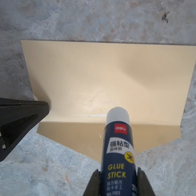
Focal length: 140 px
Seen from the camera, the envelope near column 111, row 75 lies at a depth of 0.19 m.
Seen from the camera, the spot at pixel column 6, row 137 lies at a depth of 0.19 m.
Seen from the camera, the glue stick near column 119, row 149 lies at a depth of 0.09 m.
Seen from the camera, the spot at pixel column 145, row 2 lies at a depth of 0.15 m.
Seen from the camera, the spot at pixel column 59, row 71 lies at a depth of 0.20 m.
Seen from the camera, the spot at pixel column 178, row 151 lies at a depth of 0.21 m.
